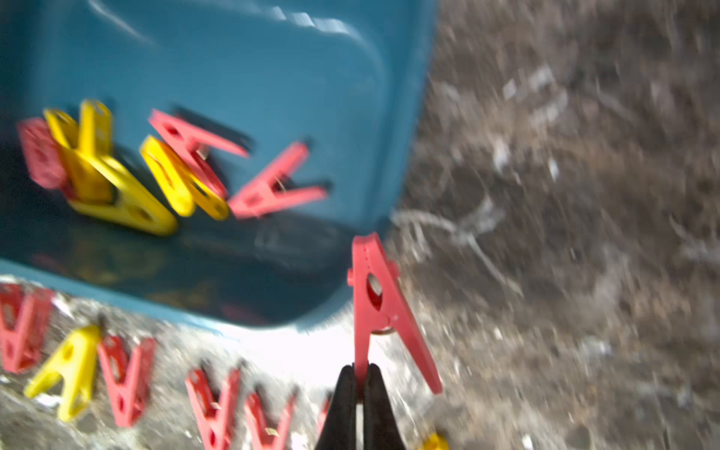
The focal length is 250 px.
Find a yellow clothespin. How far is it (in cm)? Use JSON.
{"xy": [186, 191], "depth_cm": 13.5}
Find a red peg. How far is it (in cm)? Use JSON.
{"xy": [263, 197], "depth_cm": 14.6}
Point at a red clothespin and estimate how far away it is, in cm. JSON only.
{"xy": [128, 389], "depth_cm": 16.4}
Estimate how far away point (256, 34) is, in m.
0.15
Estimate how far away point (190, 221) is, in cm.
16.0
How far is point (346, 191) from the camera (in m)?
0.15
